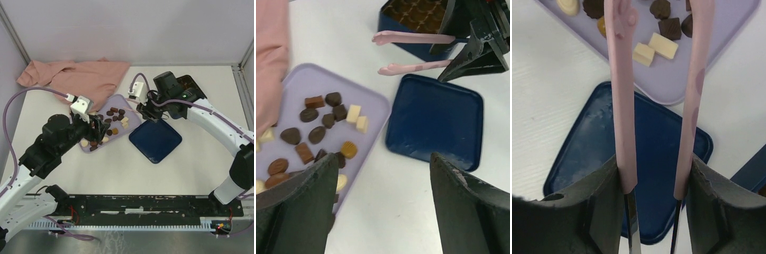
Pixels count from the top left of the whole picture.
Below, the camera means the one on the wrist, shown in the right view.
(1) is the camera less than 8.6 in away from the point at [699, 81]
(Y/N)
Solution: Y.
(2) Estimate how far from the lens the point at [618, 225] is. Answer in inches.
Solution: 4.1 in.
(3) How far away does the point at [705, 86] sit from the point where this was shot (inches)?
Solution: 12.6 in.
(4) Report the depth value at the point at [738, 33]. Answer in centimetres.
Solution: 30.8 cm.
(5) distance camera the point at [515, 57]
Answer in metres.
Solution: 0.298 m.
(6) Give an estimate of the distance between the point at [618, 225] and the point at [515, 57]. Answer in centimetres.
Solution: 27.5 cm.
